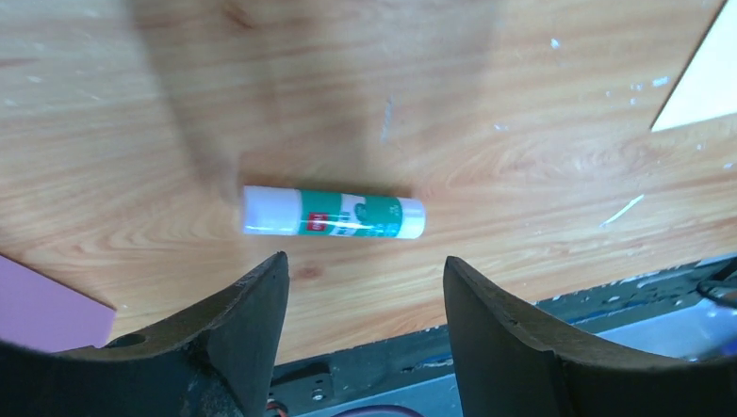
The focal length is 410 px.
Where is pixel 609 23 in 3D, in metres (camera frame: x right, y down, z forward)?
(0.093, -0.072, 0.157)

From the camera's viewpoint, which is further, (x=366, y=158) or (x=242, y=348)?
(x=366, y=158)

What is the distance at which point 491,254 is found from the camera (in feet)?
0.877

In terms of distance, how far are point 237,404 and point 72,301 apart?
0.145m

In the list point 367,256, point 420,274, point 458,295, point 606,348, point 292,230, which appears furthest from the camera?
point 420,274

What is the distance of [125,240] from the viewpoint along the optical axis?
176 mm

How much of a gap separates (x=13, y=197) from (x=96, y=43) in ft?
0.240

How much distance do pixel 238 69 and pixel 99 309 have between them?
5.80 inches

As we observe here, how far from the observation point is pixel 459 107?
169 millimetres

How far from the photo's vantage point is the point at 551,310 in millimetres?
373

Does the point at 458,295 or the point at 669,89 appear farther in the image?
the point at 669,89

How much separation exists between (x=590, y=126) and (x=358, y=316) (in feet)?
0.605

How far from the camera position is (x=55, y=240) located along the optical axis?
0.166m

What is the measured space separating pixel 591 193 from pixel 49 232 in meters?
0.276

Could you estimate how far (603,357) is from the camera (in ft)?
0.211

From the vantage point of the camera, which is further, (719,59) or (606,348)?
(719,59)

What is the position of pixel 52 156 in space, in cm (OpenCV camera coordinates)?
(-10.9, -1.8, 13.9)

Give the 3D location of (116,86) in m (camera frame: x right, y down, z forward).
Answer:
(-0.079, -0.038, 0.127)

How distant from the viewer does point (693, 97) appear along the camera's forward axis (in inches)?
7.91

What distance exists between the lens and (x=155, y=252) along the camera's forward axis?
0.612 ft

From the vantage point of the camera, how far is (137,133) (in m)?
0.141

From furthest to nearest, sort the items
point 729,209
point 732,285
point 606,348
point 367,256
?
point 732,285 > point 729,209 > point 367,256 > point 606,348

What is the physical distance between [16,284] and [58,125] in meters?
0.078
